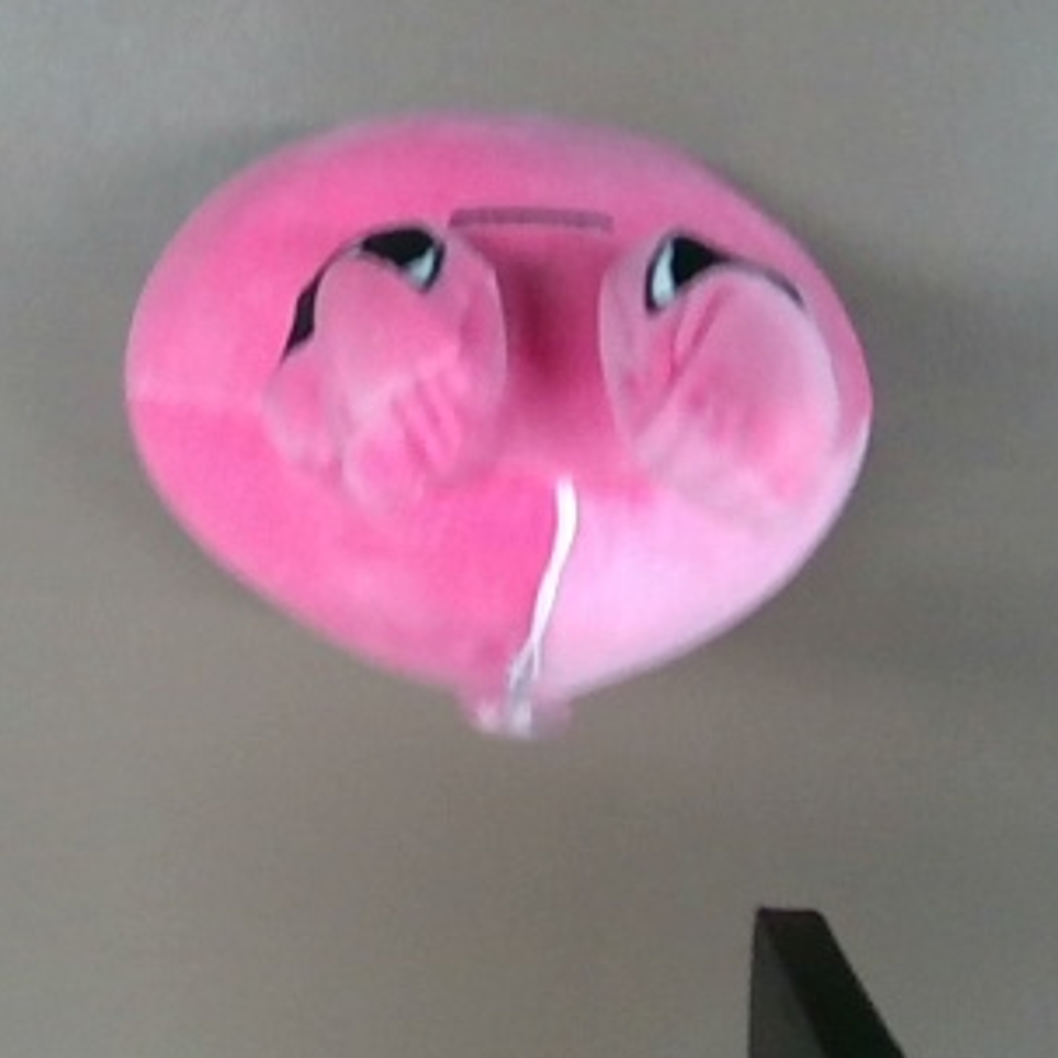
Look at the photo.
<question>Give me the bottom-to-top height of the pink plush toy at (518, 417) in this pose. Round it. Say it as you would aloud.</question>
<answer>Eighteen centimetres.</answer>
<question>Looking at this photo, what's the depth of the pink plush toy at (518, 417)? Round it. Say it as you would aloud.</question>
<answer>Twenty-eight centimetres.</answer>
